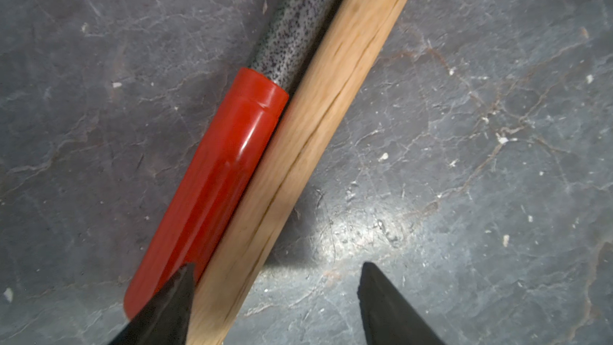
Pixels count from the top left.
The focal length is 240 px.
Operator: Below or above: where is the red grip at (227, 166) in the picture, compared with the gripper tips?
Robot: Above.
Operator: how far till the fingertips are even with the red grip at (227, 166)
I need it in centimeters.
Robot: 2.2 cm.
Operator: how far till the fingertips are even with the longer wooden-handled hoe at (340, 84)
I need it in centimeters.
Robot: 4.2 cm.
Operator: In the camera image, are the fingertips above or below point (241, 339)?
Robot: Above.
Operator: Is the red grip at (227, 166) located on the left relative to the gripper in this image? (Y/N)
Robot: Y.
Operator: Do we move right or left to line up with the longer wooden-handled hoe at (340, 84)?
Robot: Right.
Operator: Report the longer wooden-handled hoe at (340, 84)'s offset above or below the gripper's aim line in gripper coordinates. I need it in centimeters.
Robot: 6.3 cm up.
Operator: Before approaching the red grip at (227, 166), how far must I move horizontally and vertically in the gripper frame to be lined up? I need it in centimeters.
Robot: 2.0 cm left; 3.6 cm up.
